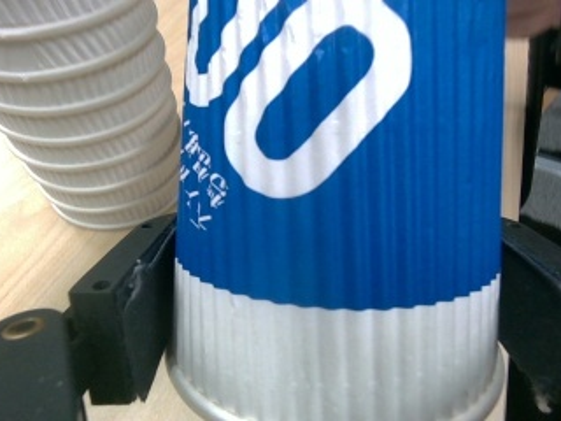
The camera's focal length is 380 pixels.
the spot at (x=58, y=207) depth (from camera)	19.7 cm
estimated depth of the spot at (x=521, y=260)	7.1 cm
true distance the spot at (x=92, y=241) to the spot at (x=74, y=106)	8.2 cm
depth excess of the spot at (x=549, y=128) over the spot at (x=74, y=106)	140.2 cm
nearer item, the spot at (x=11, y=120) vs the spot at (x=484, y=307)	the spot at (x=484, y=307)
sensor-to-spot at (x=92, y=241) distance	19.9 cm
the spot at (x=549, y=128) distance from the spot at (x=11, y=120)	188.1 cm
